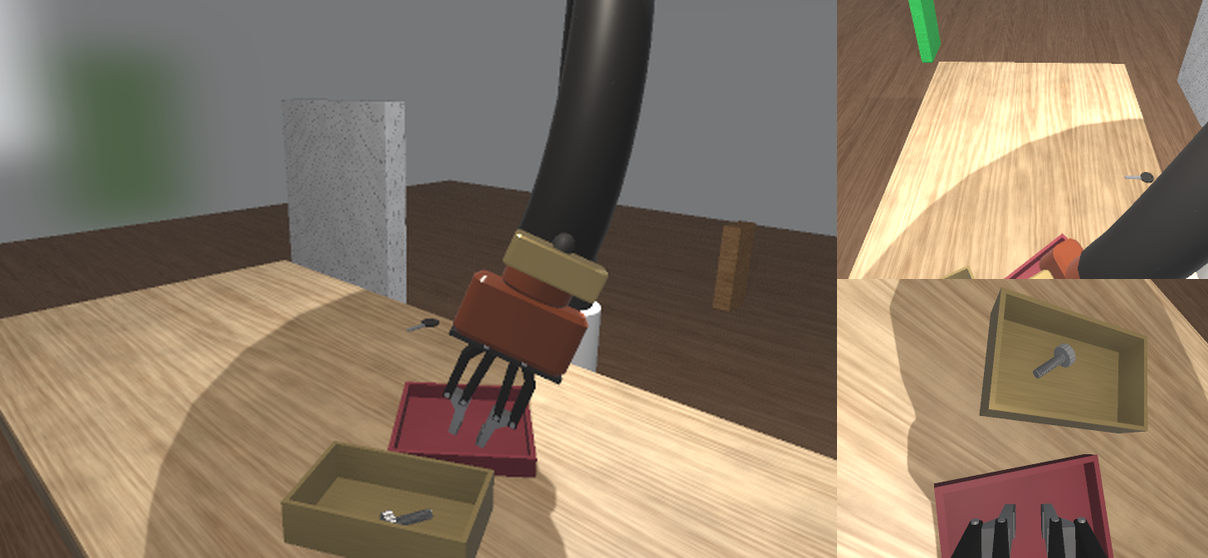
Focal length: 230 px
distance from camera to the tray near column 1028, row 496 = 18.1 centimeters.
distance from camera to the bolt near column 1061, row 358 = 19.0 centimeters.
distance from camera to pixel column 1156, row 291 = 26.3 centimeters.
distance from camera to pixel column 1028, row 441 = 18.9 centimeters.
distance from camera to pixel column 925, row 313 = 17.3 centimeters.
